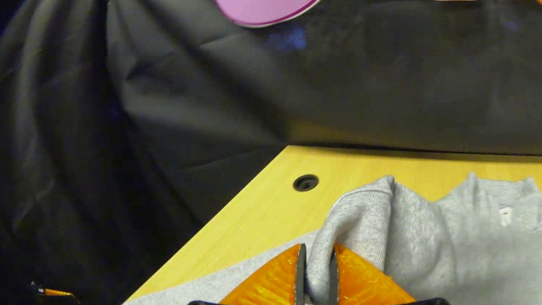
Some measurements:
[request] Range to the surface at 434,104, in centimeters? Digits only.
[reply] 33.5
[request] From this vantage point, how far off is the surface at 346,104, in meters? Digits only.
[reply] 0.428
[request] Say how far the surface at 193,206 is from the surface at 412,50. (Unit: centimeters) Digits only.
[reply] 78.3
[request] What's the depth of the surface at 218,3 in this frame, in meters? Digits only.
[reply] 0.333
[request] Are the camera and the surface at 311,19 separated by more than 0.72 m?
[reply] No
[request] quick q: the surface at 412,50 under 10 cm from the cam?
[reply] No
